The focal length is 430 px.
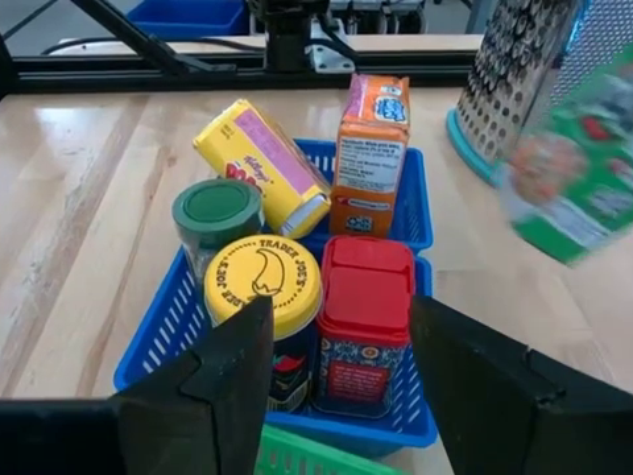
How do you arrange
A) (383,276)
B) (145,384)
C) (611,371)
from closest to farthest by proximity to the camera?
1. (145,384)
2. (383,276)
3. (611,371)

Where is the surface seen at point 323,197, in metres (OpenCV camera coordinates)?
(0.004, -0.022, 0.233)

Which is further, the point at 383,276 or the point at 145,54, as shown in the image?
the point at 145,54

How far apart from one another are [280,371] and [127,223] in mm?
236

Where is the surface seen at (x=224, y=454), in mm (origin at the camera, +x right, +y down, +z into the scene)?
(-14, 33, 63)

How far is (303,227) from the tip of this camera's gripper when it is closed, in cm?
13.0

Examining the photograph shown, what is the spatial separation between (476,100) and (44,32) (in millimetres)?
3346

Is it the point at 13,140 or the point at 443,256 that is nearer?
the point at 443,256

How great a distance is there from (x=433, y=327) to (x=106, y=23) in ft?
1.76

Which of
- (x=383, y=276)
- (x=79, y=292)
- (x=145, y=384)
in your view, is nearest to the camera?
(x=145, y=384)

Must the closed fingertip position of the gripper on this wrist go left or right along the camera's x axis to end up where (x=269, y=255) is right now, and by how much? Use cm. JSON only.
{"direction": "left", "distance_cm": 2.6}

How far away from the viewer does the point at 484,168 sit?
411 mm

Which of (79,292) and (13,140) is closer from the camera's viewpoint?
(79,292)

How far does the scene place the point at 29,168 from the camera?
410mm

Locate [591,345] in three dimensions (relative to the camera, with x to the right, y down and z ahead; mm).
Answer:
(181, 71, 285)

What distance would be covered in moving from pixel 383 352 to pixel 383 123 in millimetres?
125

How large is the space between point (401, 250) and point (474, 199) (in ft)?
0.65

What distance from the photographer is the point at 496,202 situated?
0.39 metres

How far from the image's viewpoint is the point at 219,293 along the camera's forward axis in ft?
0.56

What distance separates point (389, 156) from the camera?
0.819 ft

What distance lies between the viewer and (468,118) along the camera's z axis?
0.44 metres

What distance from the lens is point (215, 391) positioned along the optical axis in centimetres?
6.0

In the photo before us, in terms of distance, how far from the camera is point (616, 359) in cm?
27.8

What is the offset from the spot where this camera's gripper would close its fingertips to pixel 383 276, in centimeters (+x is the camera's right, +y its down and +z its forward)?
(2.6, -0.1, 10.2)

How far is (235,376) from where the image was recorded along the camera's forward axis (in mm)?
68

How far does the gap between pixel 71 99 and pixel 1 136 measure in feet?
0.32

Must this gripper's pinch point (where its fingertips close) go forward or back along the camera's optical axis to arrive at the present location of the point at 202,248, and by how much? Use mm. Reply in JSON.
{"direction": "forward", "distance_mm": 93}
